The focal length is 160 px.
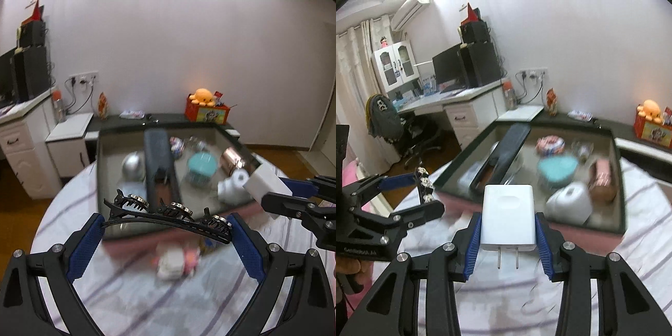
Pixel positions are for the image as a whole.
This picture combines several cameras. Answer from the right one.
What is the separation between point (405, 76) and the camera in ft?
5.555

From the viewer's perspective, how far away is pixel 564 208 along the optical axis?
170 mm

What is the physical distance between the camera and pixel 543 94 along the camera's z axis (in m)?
1.249

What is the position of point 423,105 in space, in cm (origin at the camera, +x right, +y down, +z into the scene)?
(-75.9, -60.0, 129.5)

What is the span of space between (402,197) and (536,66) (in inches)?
71.88

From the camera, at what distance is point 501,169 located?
0.236 meters

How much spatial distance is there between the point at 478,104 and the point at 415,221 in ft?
3.636

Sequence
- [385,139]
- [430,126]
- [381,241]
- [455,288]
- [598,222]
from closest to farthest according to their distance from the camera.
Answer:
[381,241] → [455,288] → [598,222] → [385,139] → [430,126]

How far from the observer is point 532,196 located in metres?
0.121

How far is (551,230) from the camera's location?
0.090 metres

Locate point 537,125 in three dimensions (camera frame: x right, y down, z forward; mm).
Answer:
(75, -96, 348)

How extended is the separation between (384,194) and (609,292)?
2.183m

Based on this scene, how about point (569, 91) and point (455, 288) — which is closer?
point (455, 288)

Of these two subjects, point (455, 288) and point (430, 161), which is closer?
point (455, 288)

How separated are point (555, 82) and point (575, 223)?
1.282 metres

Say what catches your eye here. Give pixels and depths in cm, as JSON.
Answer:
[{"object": "white charger", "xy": [507, 217], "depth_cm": 10.9}]

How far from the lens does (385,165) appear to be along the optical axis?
1961 mm

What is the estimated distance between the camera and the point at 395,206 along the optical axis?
1.372m
